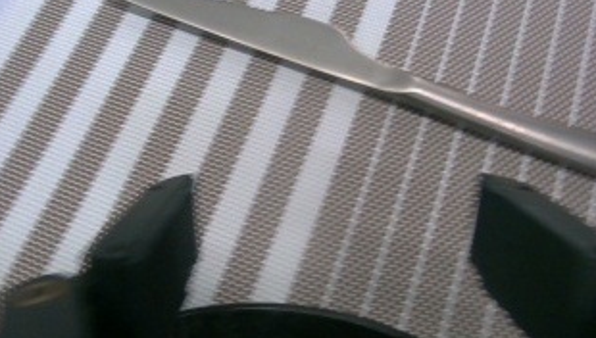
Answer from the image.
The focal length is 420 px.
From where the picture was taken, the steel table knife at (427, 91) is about 0.153 metres away.
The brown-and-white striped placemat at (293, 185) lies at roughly 0.147 metres from the camera.
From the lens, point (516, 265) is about 0.080 metres away.
